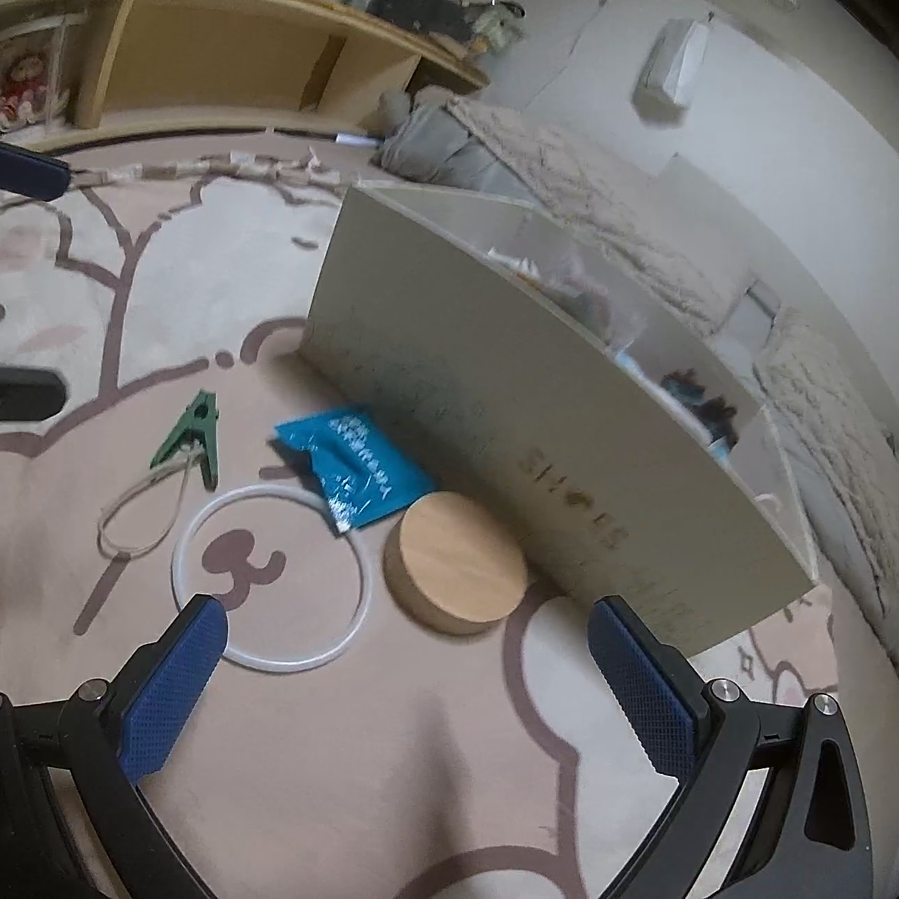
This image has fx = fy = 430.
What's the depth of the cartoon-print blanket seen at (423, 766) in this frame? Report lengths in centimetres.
approximately 12.9 centimetres
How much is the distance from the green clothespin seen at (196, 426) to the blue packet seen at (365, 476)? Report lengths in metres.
approximately 0.080 metres
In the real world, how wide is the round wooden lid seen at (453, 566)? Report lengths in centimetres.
approximately 6.1 centimetres
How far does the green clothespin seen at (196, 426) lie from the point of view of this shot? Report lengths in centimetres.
approximately 17.1 centimetres
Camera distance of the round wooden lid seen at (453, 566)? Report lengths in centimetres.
approximately 17.6 centimetres
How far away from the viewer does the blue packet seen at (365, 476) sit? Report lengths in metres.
approximately 0.190 metres
